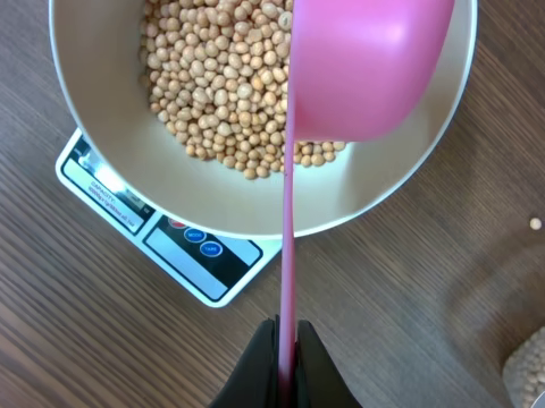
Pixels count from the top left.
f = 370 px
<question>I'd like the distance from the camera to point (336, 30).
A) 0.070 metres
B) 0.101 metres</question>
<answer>B</answer>
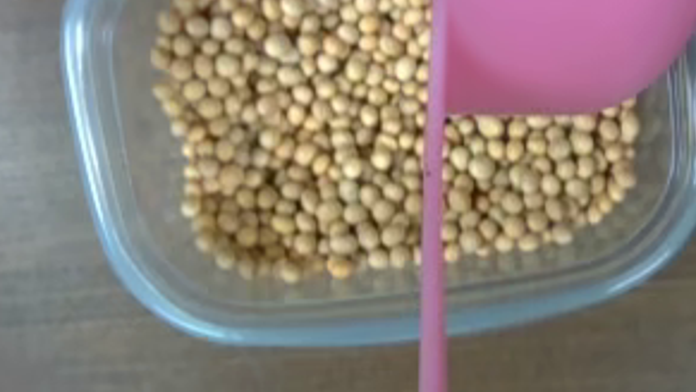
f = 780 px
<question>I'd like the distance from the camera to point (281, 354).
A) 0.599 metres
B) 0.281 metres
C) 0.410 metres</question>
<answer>B</answer>
